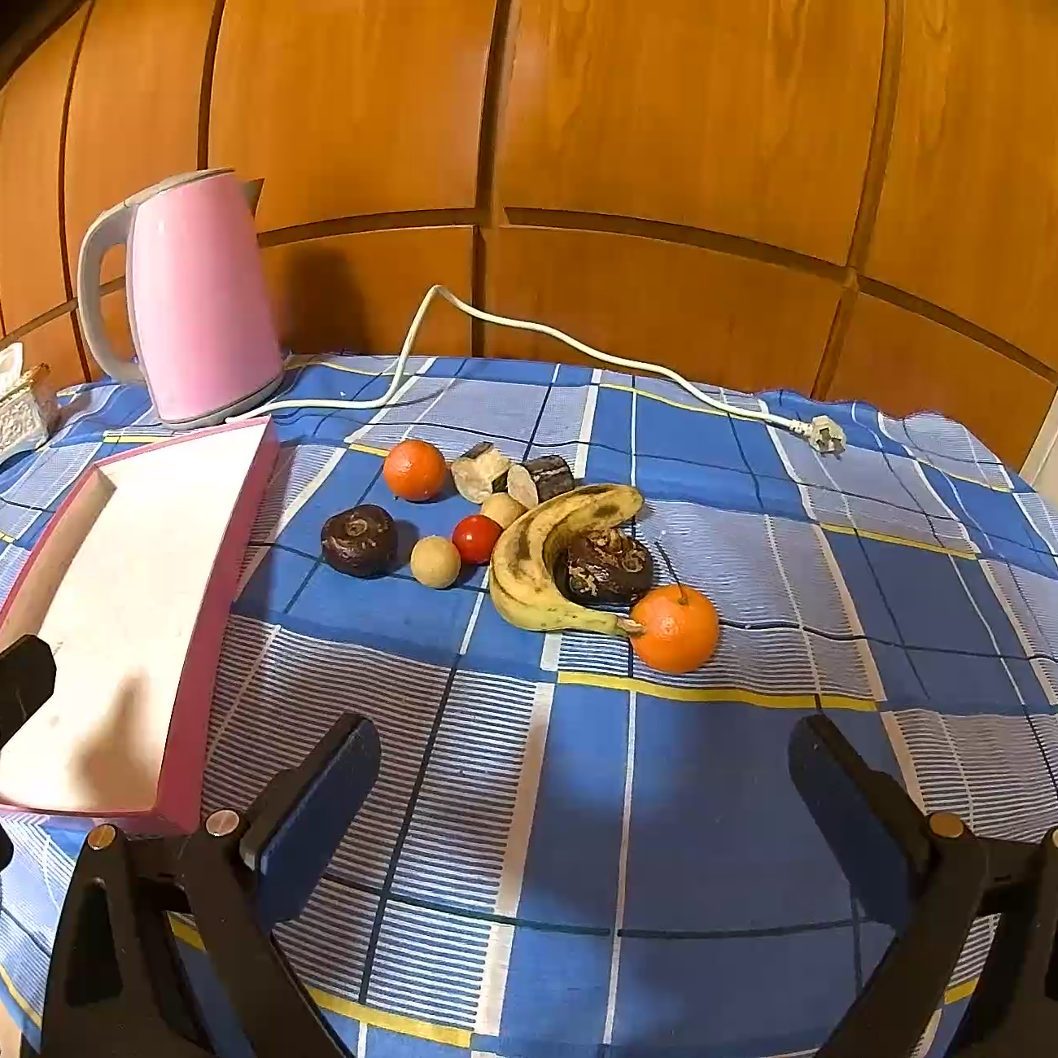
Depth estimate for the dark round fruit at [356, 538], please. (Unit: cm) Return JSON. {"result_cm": 23.7}
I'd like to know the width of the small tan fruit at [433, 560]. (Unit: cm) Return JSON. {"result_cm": 2.5}
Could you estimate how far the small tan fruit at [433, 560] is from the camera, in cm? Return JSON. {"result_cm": 23.9}
